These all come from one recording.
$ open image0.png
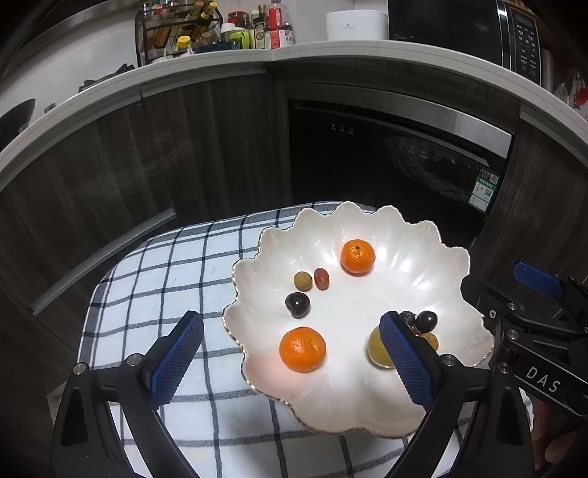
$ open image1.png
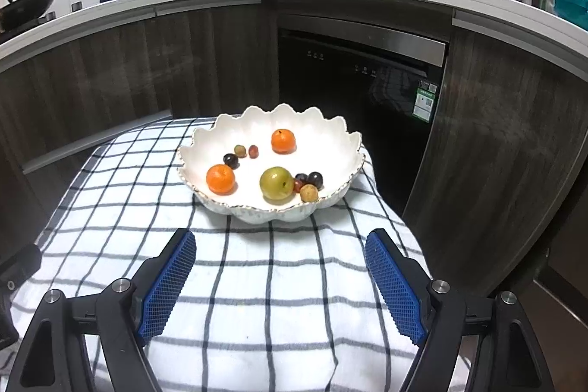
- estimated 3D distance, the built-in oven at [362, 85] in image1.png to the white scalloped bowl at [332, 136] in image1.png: 26 cm.
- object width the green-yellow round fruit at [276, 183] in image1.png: 5 cm.
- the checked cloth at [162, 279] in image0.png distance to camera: 30 cm.
